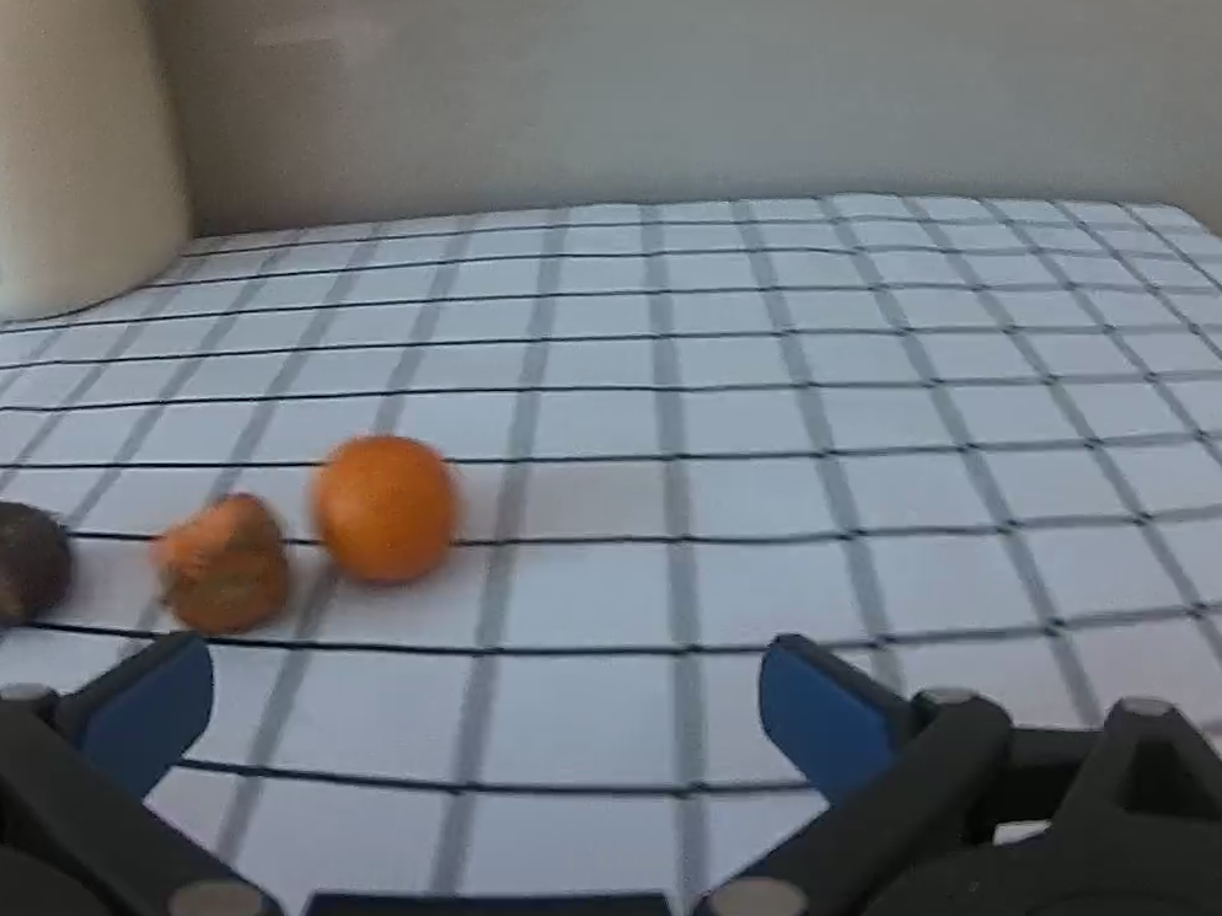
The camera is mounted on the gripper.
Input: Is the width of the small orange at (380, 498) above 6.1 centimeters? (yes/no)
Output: no
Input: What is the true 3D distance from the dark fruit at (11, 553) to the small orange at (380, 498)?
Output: 10.7 centimeters
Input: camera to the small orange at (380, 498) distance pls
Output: 22.3 centimeters
